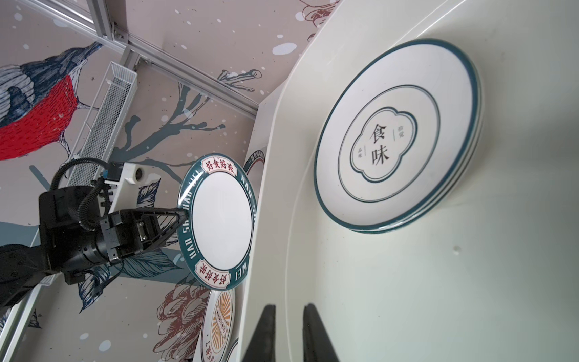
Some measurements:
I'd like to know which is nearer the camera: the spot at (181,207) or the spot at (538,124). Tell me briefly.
Closer: the spot at (538,124)

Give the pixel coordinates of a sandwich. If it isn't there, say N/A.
N/A

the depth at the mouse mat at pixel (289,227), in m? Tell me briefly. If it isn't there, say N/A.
N/A

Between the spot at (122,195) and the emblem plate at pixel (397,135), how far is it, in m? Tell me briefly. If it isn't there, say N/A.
Straight line: 0.401 metres.

